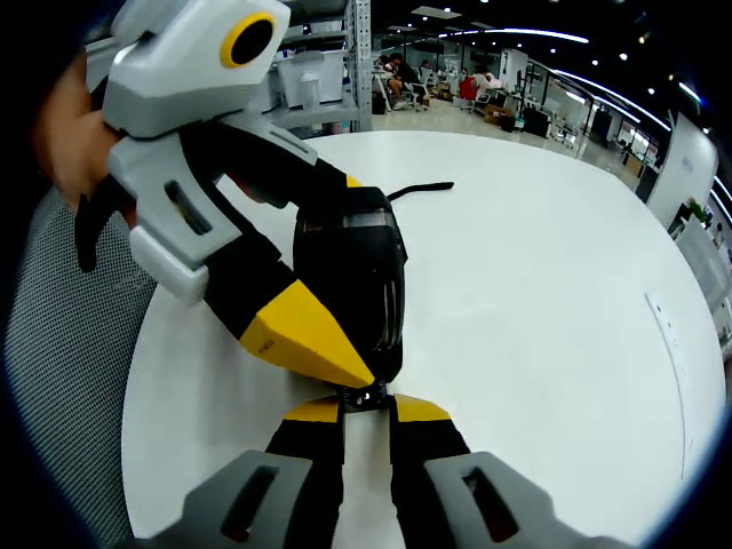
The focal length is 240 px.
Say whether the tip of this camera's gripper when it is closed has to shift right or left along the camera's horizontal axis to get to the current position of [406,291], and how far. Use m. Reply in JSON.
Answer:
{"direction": "right", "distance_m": 0.022}

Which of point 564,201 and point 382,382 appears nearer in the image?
point 382,382

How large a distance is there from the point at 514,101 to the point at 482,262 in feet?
15.448

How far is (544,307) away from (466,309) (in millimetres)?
72

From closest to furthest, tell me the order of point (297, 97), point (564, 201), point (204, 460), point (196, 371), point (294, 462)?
point (294, 462), point (204, 460), point (196, 371), point (564, 201), point (297, 97)

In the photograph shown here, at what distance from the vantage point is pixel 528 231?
210 mm

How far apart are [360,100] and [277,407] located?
92.7cm

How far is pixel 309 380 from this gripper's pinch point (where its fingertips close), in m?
0.040

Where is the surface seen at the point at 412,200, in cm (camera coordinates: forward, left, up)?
(23.9, -4.5, 8.5)

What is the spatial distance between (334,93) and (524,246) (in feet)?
3.420

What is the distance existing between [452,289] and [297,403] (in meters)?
0.127

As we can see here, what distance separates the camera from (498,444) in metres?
0.100

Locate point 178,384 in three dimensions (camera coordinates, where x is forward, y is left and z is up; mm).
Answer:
(122, 136, -73)

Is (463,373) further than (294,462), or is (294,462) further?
(463,373)

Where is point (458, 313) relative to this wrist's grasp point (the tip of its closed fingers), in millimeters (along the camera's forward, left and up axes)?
(30, -56, 41)

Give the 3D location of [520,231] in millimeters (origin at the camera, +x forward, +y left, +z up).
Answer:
(210, -156, 52)

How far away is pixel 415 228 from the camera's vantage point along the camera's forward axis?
0.211 m

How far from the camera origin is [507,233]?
0.207 metres

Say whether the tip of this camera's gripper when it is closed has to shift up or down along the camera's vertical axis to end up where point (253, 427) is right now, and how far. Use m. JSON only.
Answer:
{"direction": "down", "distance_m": 0.022}

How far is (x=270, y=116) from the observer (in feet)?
2.589

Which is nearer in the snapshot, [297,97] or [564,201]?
[564,201]

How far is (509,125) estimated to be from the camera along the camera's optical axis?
2872mm

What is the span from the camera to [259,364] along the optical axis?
0.137 metres

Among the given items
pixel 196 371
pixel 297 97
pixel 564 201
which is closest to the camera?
pixel 196 371

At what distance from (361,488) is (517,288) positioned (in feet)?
0.573

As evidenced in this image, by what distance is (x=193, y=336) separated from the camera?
147 mm

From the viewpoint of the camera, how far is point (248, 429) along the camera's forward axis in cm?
11.0
